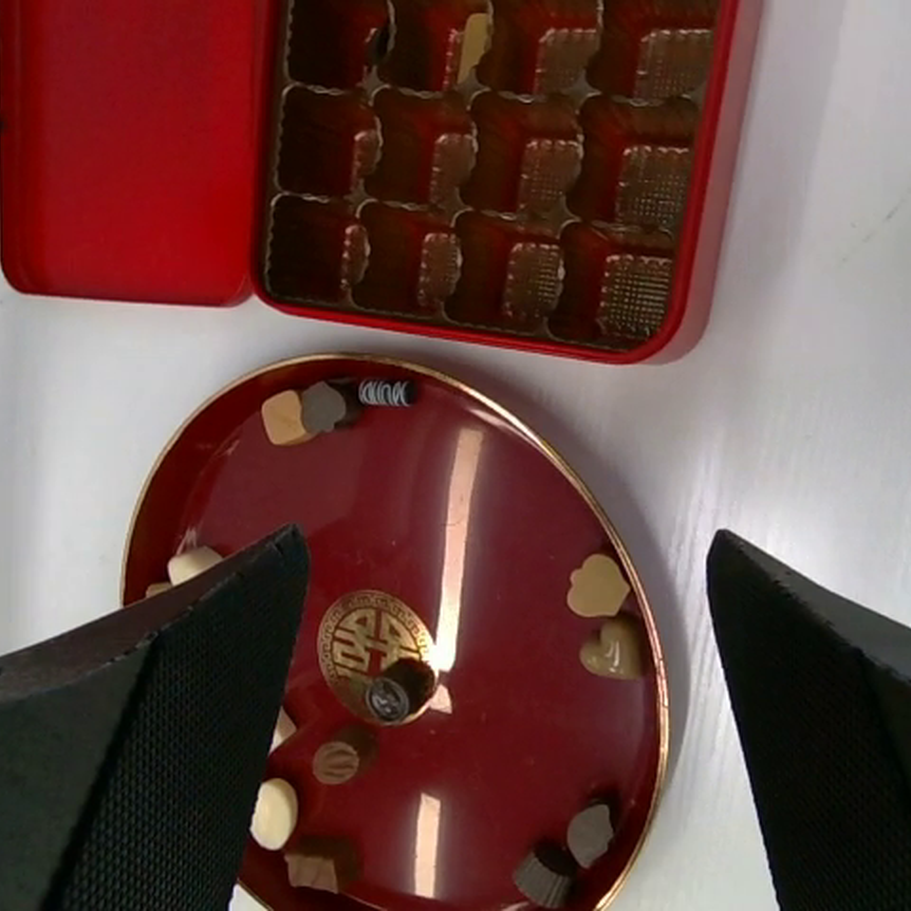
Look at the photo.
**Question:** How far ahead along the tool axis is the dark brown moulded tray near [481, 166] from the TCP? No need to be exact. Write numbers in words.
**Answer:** One hundred ninety-seven millimetres

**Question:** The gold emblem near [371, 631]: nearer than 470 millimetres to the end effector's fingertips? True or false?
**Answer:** True

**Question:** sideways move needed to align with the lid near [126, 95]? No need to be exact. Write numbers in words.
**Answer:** Left: two hundred ten millimetres

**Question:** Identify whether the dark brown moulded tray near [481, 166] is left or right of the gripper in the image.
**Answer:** Left

